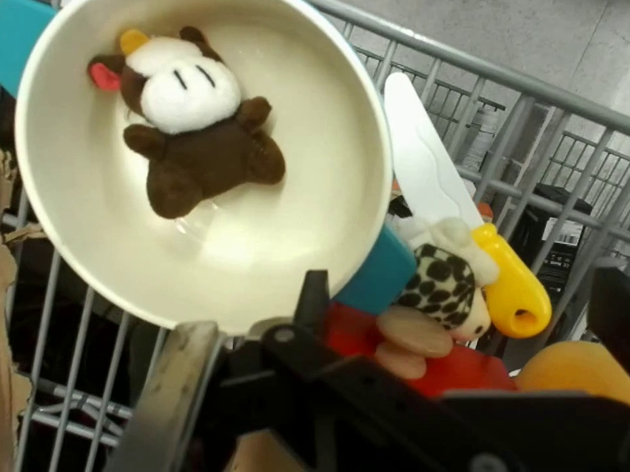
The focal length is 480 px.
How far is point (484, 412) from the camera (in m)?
0.090
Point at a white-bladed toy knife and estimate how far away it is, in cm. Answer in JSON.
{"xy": [426, 147], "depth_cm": 21.1}
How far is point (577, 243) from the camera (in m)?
0.715
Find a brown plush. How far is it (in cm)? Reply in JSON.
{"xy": [211, 160], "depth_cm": 18.7}
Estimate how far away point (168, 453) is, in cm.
7.9
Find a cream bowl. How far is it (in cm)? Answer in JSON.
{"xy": [324, 216], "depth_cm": 21.1}
